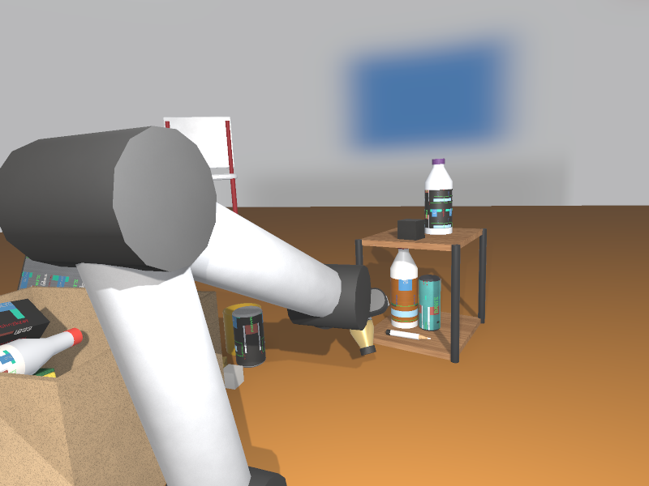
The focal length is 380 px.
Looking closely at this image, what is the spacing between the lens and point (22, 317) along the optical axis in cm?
62.1

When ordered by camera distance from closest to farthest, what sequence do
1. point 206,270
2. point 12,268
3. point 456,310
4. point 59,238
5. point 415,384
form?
1. point 59,238
2. point 206,270
3. point 415,384
4. point 456,310
5. point 12,268

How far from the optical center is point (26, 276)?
1.197 metres

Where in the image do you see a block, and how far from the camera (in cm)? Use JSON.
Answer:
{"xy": [411, 229], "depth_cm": 86.7}

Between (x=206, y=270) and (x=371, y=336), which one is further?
(x=371, y=336)

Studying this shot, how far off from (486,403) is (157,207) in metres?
0.667

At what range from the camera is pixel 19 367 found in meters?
0.566

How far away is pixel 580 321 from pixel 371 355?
1.924 feet

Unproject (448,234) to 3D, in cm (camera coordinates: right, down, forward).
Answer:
(29.9, -2.1, 92.8)

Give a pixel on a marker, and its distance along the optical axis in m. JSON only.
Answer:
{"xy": [406, 334], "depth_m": 0.921}

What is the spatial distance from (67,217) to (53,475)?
35.2 cm

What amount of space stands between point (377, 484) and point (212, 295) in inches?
14.68

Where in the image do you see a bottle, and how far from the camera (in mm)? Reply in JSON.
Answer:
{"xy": [438, 200], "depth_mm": 919}

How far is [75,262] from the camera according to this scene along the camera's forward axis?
0.215 metres

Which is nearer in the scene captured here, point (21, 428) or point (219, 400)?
point (219, 400)

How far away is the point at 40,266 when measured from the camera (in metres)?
1.176

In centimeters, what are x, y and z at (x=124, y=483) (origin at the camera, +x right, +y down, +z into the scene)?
(-23.5, 28.4, 45.2)

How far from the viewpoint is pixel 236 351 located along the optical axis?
2.774ft

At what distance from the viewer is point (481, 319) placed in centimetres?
102.5

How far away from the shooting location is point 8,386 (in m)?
0.386
